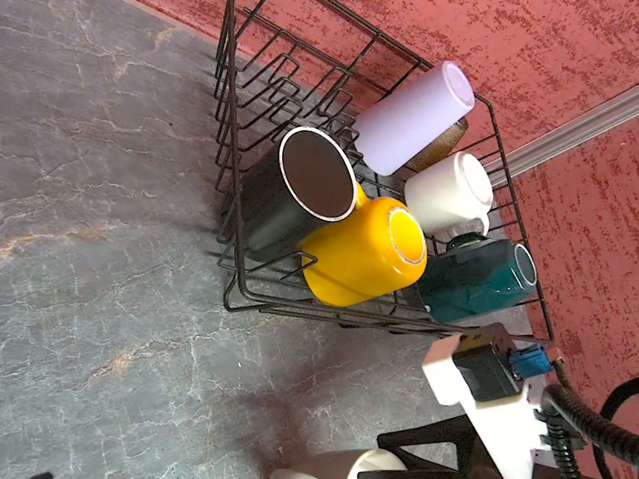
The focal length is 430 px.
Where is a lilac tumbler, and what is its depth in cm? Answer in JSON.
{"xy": [415, 114], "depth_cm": 50.6}
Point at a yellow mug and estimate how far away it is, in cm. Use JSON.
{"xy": [369, 249], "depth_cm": 37.3}
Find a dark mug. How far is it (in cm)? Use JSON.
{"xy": [479, 278], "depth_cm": 49.0}
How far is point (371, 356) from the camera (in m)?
0.497
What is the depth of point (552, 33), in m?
0.576
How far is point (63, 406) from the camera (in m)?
0.301
